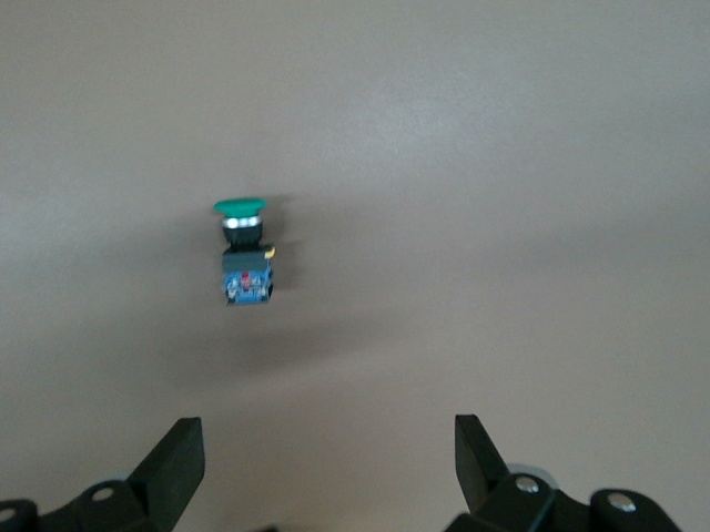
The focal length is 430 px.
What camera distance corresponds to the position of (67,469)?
0.384 meters

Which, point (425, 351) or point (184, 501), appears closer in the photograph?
point (184, 501)

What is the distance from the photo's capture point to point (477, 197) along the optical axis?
0.350m

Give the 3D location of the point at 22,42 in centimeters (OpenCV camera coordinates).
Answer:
(-24.4, -16.5, 31.2)

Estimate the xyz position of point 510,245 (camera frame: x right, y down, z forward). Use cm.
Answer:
(12.8, -1.9, 35.9)

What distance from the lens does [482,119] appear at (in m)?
0.337

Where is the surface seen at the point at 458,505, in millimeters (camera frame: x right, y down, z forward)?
(97, 230, 410)

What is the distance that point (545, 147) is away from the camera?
0.344 meters

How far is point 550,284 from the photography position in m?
0.368

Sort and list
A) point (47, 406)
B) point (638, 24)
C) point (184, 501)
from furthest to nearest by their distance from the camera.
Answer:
1. point (47, 406)
2. point (638, 24)
3. point (184, 501)

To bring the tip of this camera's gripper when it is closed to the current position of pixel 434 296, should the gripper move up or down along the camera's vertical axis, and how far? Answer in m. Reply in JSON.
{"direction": "up", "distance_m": 0.035}

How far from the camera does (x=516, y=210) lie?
1.158ft

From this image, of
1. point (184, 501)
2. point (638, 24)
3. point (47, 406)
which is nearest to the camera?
point (184, 501)

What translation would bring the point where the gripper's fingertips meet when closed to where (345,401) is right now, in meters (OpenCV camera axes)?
(0.000, 0.060, 0.218)

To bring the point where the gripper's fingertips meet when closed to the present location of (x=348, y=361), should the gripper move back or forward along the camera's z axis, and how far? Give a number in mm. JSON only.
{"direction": "forward", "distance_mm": 211}

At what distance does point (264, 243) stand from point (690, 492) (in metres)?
0.474

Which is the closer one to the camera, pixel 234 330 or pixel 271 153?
pixel 271 153

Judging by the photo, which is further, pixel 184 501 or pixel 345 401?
pixel 345 401

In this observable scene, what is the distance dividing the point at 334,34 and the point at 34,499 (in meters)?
0.479

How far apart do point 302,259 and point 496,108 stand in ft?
0.643

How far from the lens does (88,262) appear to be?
34.7 cm

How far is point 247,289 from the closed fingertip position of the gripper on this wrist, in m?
0.187

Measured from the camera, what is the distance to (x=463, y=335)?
0.374 meters

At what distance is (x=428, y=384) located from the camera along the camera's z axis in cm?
38.2

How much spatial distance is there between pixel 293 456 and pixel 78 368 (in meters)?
0.202

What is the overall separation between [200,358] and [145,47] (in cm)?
24.9

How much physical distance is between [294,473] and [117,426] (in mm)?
164
